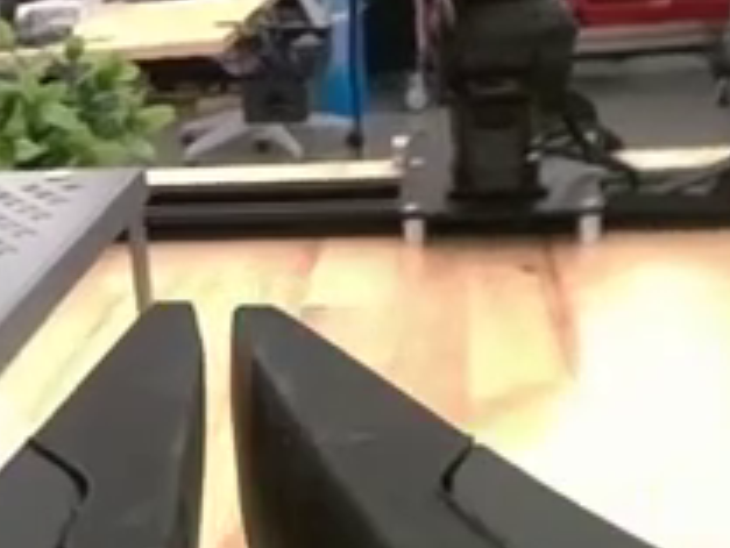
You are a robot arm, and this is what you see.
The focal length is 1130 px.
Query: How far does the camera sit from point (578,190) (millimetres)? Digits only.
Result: 770
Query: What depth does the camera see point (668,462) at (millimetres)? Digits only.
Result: 509
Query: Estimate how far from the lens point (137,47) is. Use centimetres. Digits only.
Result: 197.4
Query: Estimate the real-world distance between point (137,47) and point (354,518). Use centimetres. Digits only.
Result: 198.9
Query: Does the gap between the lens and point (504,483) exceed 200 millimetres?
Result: No.
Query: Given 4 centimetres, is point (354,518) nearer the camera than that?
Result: No.
